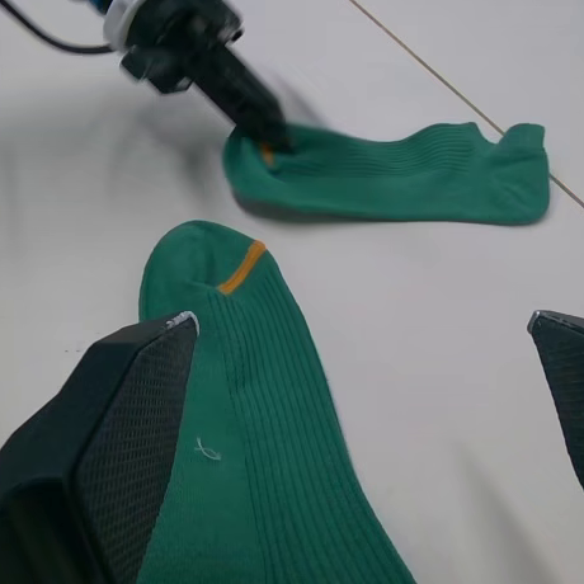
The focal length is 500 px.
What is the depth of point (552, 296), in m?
0.260
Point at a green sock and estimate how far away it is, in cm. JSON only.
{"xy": [443, 172], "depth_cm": 32.5}
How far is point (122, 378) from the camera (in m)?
0.069
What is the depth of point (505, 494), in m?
0.186
